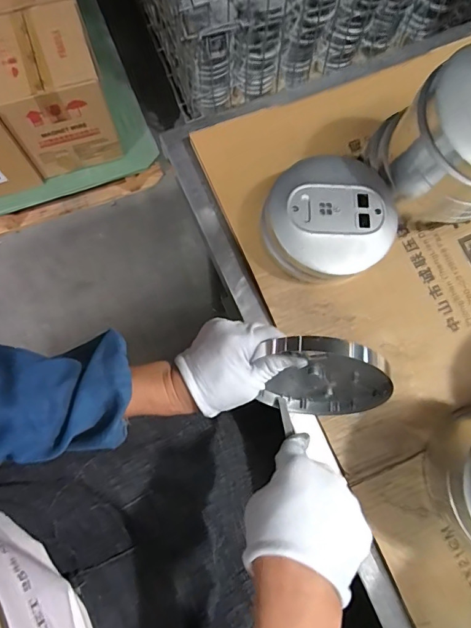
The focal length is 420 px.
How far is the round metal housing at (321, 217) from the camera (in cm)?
45.0
